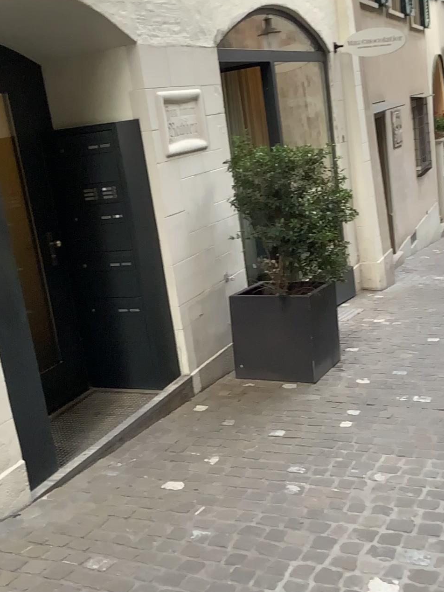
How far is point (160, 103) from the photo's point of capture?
4738mm

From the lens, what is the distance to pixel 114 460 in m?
3.97

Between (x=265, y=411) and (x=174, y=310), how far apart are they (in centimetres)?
89

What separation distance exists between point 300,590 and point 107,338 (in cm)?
256

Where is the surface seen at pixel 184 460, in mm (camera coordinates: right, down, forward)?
(-194, 857, 3887)

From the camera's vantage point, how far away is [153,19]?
4621 mm

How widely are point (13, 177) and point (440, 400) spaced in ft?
9.51

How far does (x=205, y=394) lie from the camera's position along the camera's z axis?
16.2ft

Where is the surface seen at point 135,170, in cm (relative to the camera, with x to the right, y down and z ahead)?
(-53, -77, 457)

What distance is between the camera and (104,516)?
3312mm

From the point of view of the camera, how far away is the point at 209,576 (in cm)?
276

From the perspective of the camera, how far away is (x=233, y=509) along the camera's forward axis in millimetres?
3282

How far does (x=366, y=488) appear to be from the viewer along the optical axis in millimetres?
3374

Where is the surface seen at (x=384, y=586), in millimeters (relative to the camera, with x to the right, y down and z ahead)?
(566, 1014, 2601)

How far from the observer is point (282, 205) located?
487 cm
